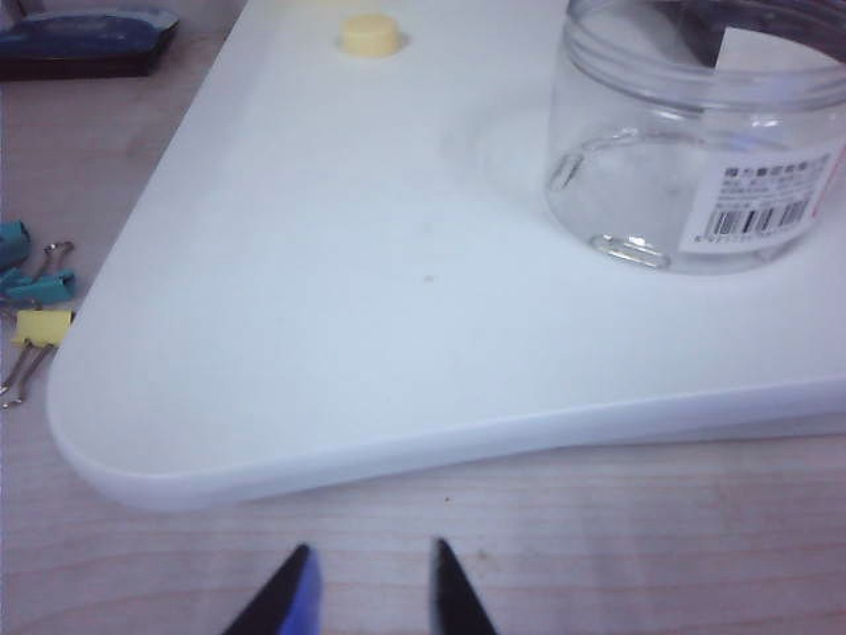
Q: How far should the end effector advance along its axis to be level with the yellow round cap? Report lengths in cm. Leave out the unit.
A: 30.3
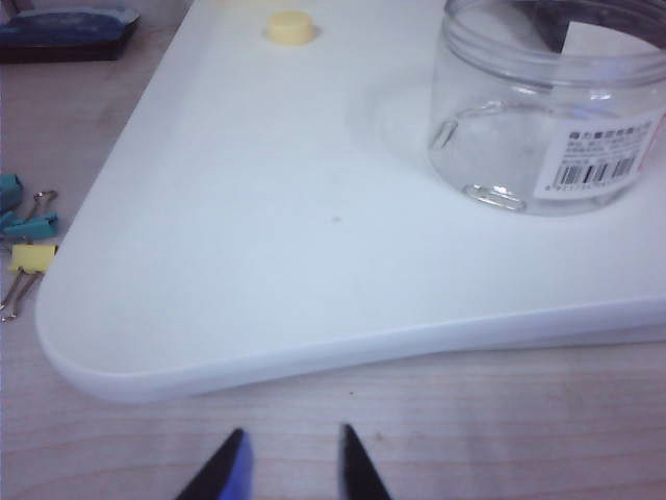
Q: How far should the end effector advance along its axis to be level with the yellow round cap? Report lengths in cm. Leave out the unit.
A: 30.3
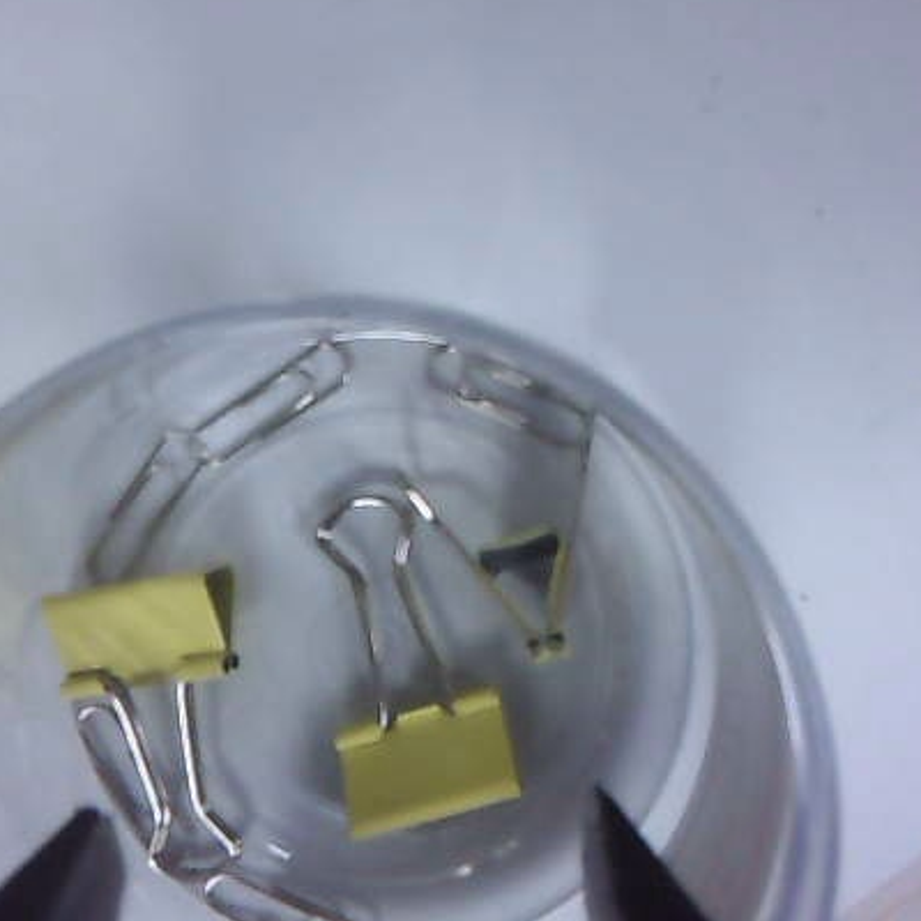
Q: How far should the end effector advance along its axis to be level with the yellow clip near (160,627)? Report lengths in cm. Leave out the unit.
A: 5.3
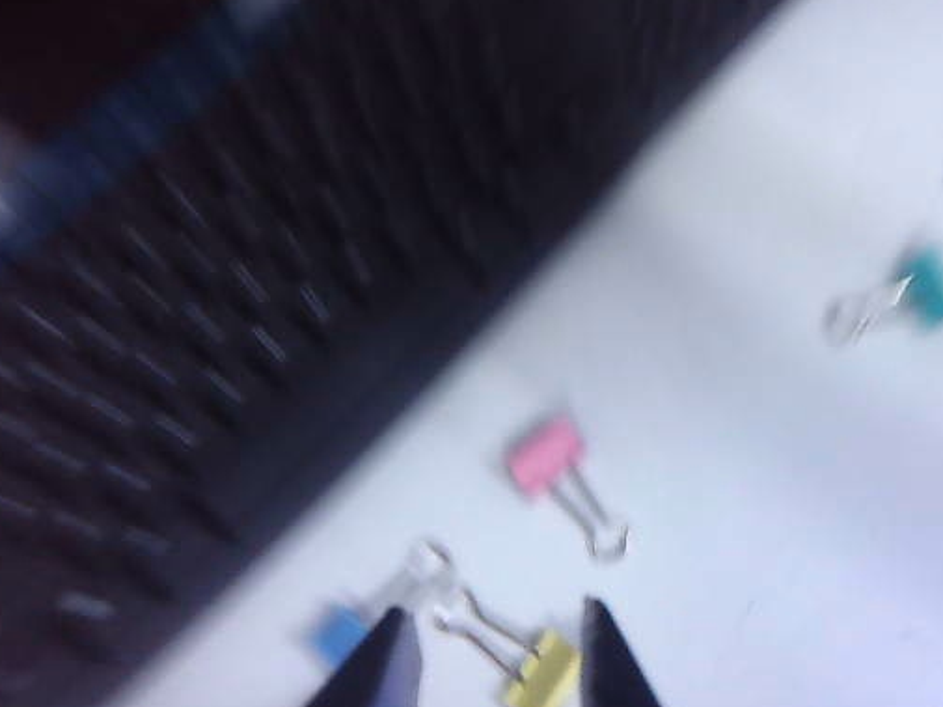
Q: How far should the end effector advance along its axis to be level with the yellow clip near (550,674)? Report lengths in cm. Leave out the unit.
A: 10.9
